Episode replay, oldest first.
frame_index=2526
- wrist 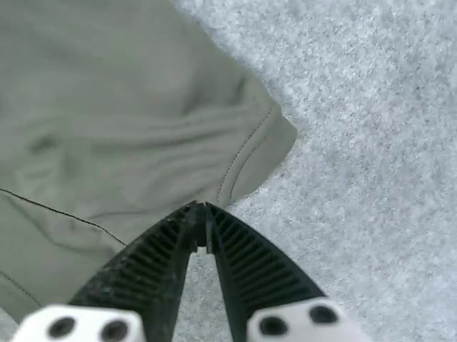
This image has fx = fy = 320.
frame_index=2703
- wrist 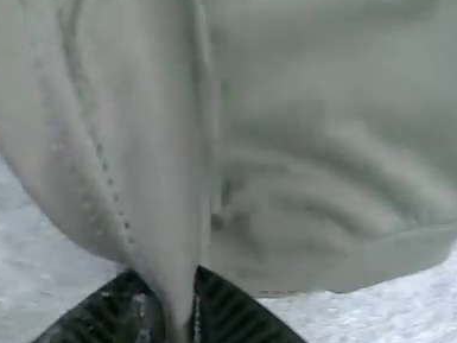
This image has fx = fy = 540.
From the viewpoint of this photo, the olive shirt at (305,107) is 7.3 in away.
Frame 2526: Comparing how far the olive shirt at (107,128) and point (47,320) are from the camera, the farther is the olive shirt at (107,128).
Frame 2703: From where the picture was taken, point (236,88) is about 6.9 in away.
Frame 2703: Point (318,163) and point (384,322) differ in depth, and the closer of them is point (318,163).
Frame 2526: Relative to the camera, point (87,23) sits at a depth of 6.5 in.
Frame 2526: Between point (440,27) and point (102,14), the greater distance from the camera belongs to point (440,27).
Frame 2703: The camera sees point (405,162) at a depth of 8.2 in.
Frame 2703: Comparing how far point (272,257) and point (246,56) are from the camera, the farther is point (272,257).
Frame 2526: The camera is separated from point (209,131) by 7.4 in.
